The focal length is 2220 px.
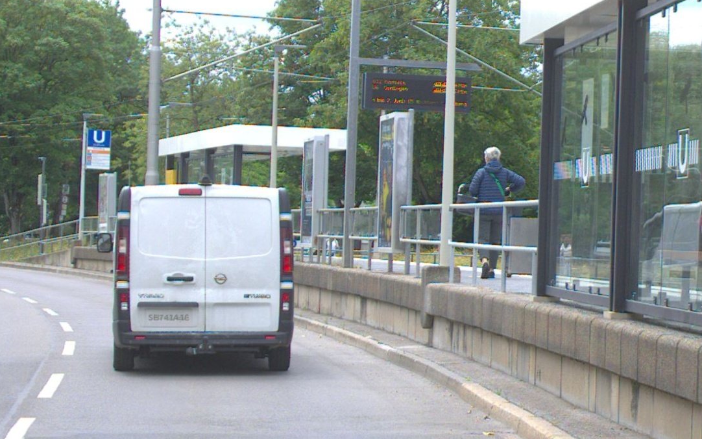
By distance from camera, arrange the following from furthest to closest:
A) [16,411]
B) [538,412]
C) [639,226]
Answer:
[16,411]
[538,412]
[639,226]

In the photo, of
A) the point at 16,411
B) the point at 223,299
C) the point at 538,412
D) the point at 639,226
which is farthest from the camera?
the point at 223,299

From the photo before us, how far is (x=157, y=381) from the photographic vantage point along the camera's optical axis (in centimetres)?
2214

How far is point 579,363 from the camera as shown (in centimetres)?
1809

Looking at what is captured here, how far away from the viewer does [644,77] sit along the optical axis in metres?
16.1

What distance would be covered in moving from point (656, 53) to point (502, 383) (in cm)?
486

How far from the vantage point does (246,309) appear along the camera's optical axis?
72.4ft

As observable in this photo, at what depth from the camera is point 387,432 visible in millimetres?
16898

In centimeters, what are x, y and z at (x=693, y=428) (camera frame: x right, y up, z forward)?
(212, -128, 1370)

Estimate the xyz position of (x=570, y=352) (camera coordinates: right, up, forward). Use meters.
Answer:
(1.77, -1.07, 17.83)

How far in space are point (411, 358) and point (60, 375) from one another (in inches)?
168

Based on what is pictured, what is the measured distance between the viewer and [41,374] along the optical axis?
23033 mm

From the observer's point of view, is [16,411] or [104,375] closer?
[16,411]

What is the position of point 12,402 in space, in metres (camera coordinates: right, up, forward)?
(-2.96, -1.59, 19.55)

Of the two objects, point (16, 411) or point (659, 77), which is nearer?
point (659, 77)

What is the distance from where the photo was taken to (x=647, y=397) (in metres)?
15.3

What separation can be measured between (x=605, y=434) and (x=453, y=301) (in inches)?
380

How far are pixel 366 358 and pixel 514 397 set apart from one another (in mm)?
7457

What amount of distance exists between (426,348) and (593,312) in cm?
777

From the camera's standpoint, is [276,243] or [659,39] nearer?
[659,39]

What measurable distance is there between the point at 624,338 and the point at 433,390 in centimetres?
572

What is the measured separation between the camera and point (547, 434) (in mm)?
15872

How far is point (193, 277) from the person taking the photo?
22051 millimetres
